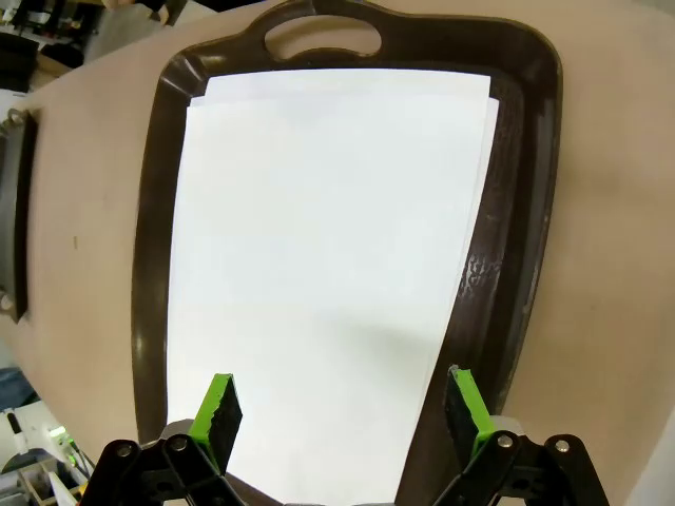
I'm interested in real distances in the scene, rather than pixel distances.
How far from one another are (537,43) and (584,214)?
0.09m

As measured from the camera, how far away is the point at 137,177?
32.3 cm

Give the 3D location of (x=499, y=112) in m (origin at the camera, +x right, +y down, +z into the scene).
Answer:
(0.083, -0.081, 0.179)

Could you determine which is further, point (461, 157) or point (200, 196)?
point (200, 196)

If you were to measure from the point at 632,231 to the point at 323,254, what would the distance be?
6.97 inches

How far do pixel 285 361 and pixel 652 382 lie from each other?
0.752 feet

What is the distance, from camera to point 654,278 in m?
0.15

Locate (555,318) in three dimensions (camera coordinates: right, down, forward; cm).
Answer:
(11.0, 2.8, 17.4)

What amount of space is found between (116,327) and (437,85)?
1.244 ft

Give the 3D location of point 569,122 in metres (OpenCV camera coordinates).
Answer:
(0.117, -0.073, 0.163)

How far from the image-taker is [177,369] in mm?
308

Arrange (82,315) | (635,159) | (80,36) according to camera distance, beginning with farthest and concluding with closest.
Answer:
1. (80,36)
2. (82,315)
3. (635,159)

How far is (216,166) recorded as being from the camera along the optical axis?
0.27 metres

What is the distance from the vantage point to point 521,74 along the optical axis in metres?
0.17

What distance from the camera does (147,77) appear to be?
12.40 inches

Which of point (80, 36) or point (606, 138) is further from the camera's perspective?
point (80, 36)

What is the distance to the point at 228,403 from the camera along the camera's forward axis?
119 mm

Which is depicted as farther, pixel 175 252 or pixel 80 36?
pixel 80 36

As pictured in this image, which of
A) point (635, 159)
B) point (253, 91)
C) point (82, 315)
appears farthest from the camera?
point (82, 315)

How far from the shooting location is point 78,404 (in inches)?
17.69

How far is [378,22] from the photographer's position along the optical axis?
7.23 inches

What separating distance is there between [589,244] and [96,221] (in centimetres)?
45.1

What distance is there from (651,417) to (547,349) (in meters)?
0.08
